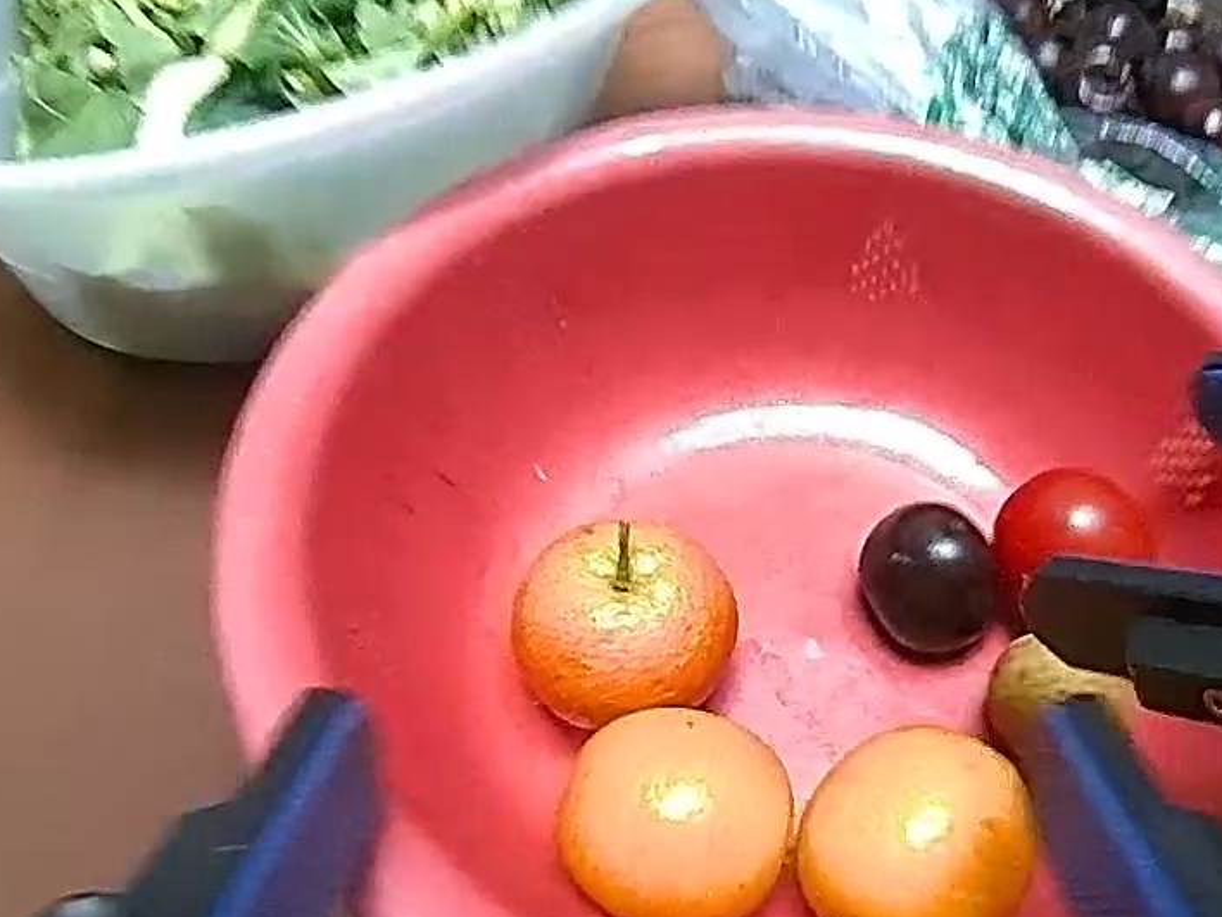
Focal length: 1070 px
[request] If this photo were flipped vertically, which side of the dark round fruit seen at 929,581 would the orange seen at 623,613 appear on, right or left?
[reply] left
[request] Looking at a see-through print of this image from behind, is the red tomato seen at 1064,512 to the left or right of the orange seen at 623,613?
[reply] left
